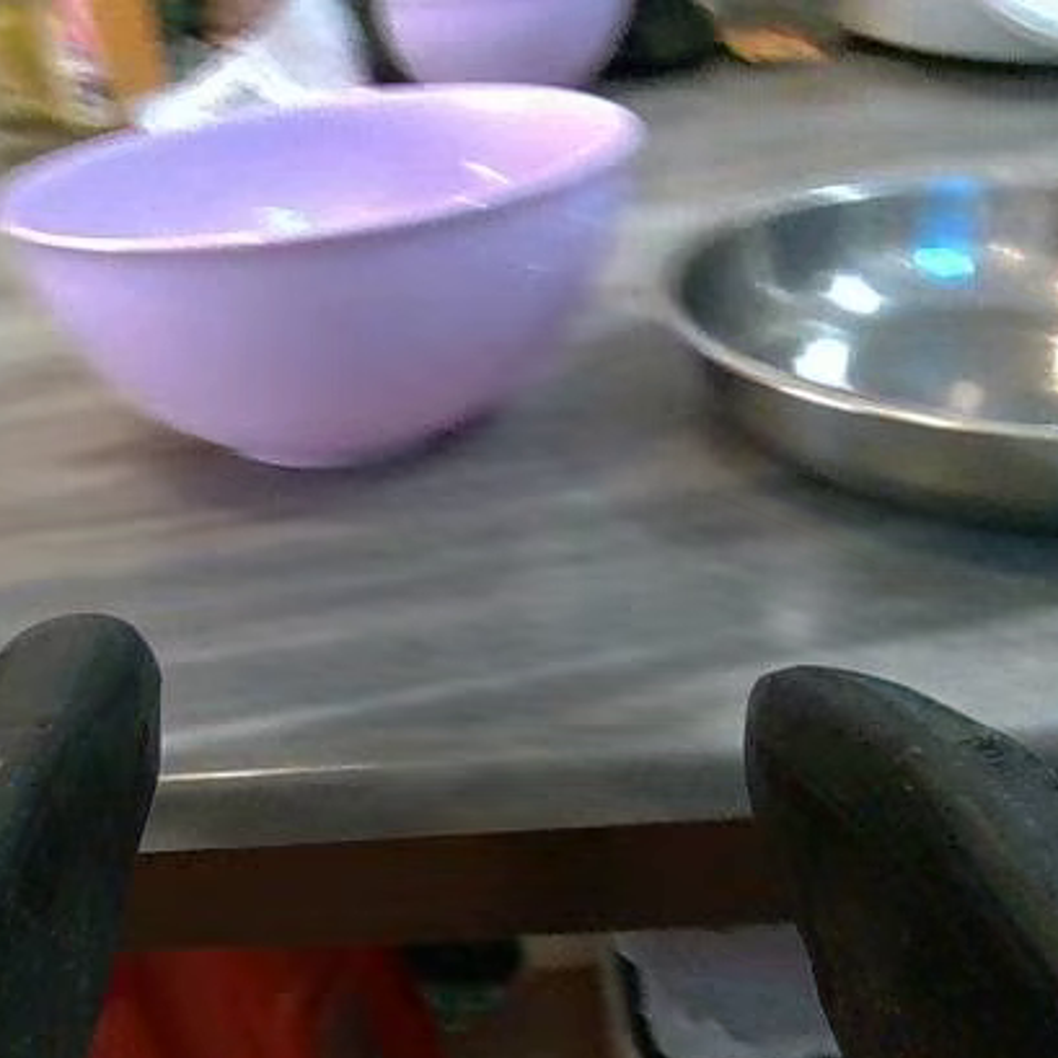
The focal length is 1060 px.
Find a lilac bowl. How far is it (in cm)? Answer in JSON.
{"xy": [316, 259], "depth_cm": 18.7}
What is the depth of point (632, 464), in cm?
23.4
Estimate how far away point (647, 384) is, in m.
0.260
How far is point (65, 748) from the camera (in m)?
0.074
